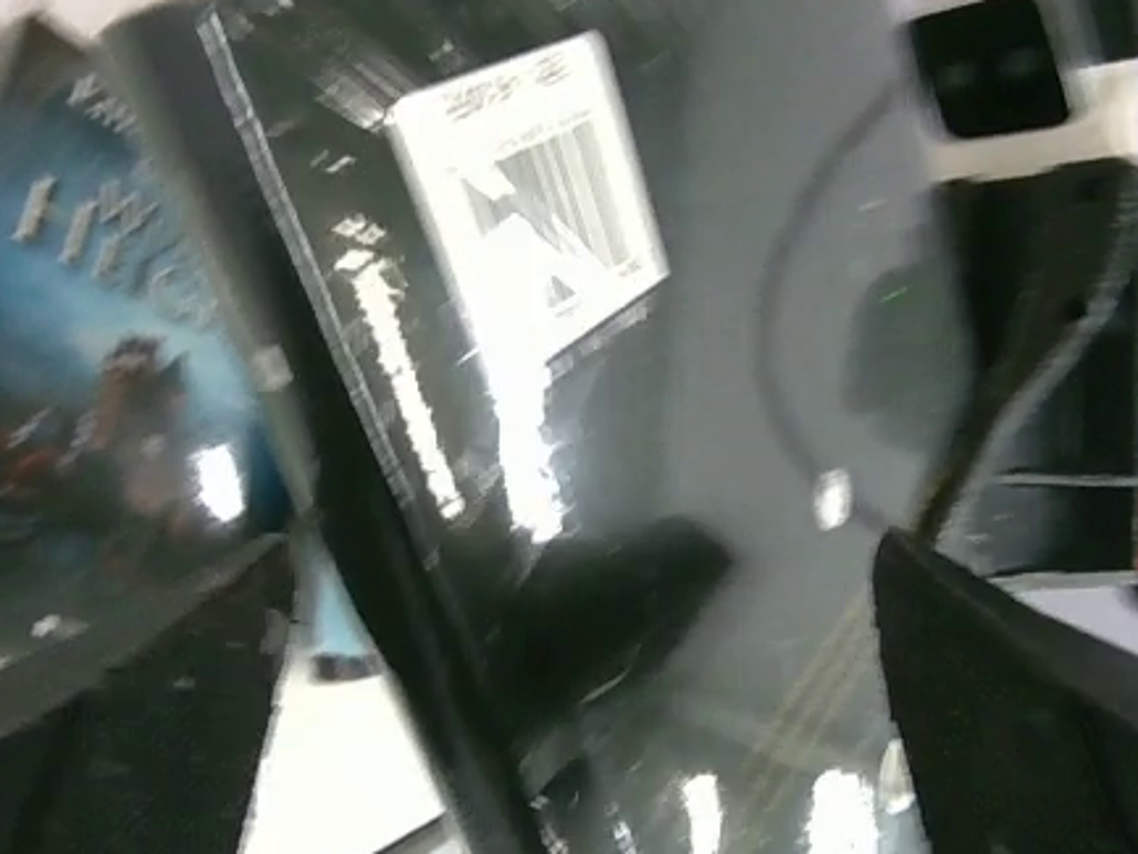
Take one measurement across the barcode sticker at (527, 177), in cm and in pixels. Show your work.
Actual size ≈ 3.6 cm
Edges: (490, 66), (580, 335)
Size in the image = √((580 - 490)² + (335 - 66)²) = 284 px
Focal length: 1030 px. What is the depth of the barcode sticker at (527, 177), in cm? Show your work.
Depth = focal length × actual size / size in the image = 1030 × 3.6 / 284 = 13.1 cm
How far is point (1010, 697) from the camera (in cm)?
9.8
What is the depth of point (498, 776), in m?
0.122
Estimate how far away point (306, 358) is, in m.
0.108
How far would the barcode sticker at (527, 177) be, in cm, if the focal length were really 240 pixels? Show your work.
Depth = focal length × actual size / size in the image = 240 × 3.6 / 284 = 3.0 cm
